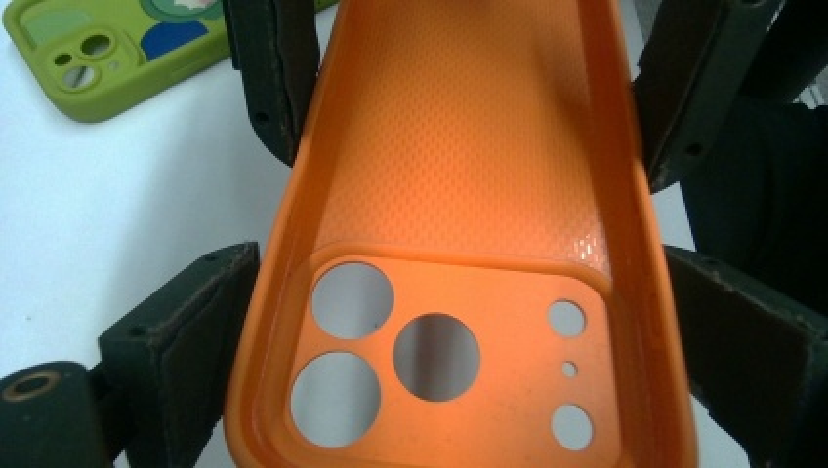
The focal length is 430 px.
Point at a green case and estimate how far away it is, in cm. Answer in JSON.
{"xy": [96, 49], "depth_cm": 18.8}
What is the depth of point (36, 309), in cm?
15.4
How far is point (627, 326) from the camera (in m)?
0.074
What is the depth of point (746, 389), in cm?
6.0
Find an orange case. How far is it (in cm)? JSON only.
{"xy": [459, 242], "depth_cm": 9.1}
